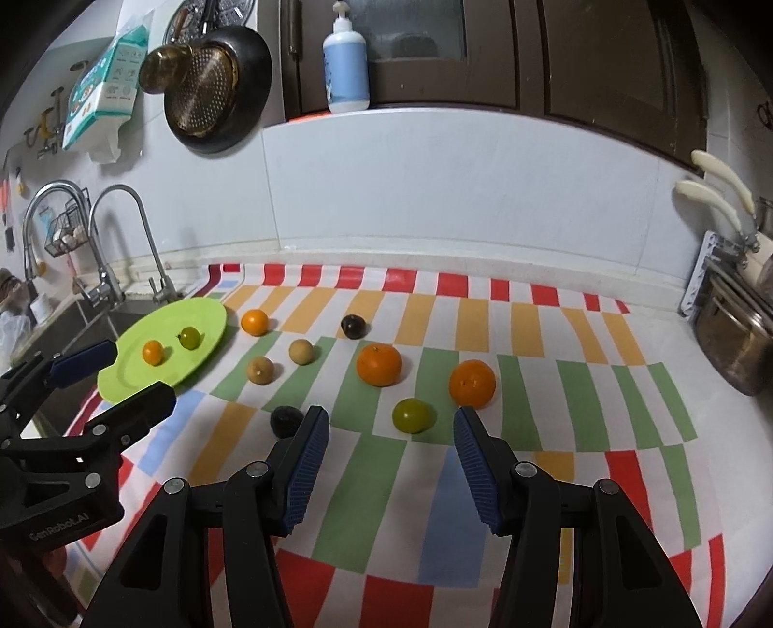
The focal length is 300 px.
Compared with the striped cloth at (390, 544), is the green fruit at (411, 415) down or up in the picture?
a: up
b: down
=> a: up
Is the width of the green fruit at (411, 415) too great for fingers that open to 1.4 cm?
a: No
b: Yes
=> b: Yes
